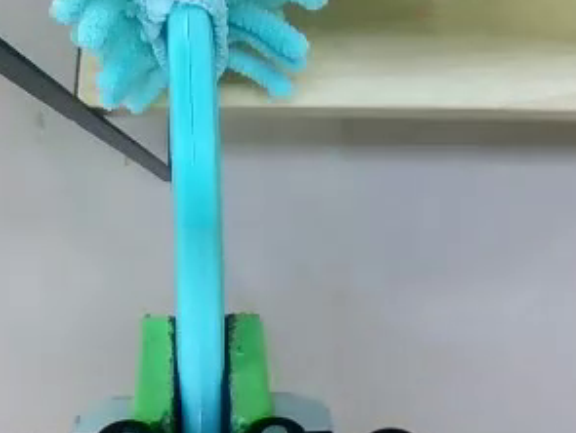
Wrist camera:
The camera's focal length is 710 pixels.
camera-to-point at [116, 326] distance	380 mm
the point at [575, 34] compared to the point at [309, 129], nearer	the point at [575, 34]
camera range to the point at [547, 114]	222 mm
closer to camera (the point at [202, 78] vs the point at [448, 426])	the point at [202, 78]
the point at [516, 426] observed depth	368 mm
